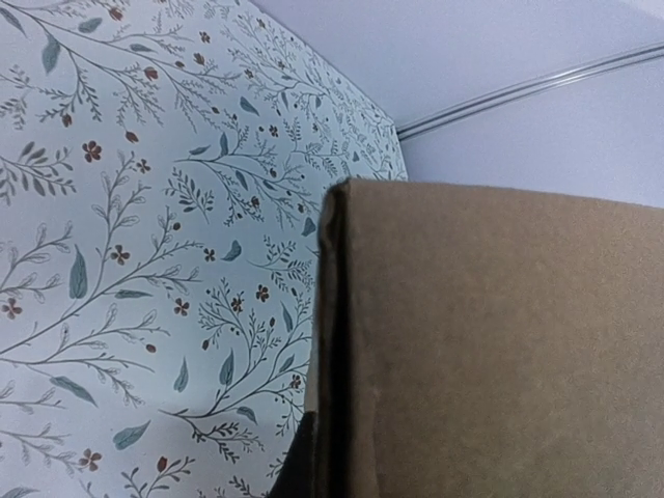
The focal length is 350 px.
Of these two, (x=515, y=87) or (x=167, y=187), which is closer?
(x=167, y=187)

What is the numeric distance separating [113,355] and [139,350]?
2.1 cm

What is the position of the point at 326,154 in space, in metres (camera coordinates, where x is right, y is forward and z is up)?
(-0.003, 0.510, 0.132)

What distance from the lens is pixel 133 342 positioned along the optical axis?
211 millimetres

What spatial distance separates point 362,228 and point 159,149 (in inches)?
10.74

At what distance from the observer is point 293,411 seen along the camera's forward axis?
12.68 inches

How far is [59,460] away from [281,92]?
1.521 feet

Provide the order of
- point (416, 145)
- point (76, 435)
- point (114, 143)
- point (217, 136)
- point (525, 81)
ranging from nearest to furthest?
point (76, 435), point (114, 143), point (217, 136), point (525, 81), point (416, 145)

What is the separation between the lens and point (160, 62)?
0.28 m

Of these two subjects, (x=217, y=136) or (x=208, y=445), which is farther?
(x=217, y=136)

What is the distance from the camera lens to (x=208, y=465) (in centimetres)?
22.7

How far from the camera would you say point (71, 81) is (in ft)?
0.66

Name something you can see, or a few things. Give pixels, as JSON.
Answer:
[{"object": "cardboard", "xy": [498, 354]}]

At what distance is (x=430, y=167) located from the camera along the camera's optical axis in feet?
2.88

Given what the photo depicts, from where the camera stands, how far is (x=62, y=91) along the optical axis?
195mm

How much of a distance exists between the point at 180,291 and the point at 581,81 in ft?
3.16

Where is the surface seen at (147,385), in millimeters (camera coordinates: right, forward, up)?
(-125, 210, -98)

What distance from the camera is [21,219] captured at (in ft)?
0.53
